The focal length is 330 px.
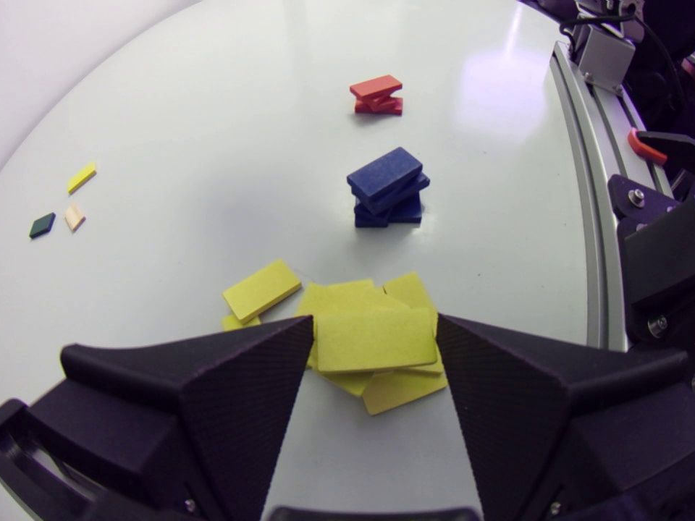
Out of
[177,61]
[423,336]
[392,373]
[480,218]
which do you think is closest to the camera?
[423,336]

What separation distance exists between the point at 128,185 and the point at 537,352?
1.059 feet

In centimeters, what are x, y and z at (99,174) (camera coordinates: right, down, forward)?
(-26.6, -8.4, 26.7)

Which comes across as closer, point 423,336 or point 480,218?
point 423,336

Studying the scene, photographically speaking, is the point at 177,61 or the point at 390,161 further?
the point at 177,61

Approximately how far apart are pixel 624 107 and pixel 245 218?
37.8 centimetres

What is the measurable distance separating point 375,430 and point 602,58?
0.39 metres

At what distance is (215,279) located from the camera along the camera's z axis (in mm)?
197

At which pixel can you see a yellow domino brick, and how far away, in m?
(376, 341), 0.128 m

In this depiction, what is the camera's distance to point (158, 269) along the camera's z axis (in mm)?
204

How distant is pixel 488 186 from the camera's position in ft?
0.72

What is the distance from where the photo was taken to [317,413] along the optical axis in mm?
155

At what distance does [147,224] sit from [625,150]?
388 mm

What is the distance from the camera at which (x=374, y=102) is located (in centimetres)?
25.5

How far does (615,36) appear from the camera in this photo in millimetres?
192

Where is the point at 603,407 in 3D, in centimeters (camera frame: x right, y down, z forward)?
(4.8, 3.0, 4.4)

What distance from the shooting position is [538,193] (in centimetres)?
21.4

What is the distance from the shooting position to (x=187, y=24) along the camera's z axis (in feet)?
1.63
